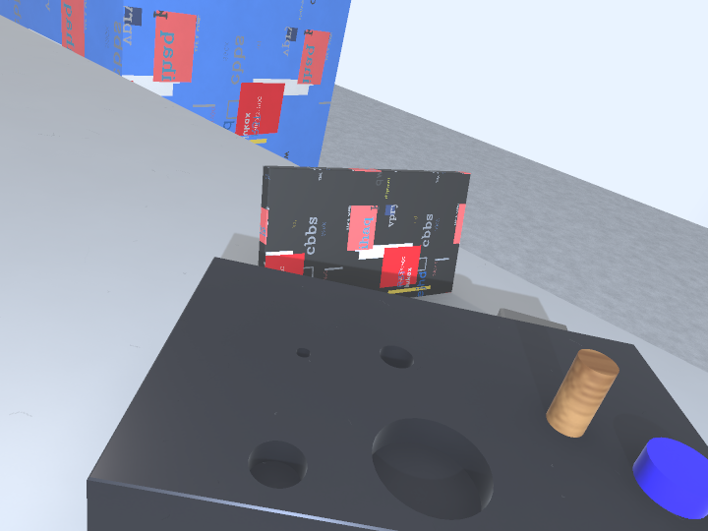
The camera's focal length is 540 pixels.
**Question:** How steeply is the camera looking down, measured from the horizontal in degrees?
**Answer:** 27°.

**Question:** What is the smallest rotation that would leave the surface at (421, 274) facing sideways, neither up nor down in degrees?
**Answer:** 13°.

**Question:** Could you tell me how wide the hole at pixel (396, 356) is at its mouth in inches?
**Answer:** 0.5 in.

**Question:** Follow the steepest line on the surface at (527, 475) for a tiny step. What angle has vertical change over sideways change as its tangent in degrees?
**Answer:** 0°.

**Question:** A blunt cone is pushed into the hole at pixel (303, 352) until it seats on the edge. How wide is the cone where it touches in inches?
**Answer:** 0.2 in.

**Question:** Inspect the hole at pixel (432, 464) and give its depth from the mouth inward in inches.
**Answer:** 0.4 in.

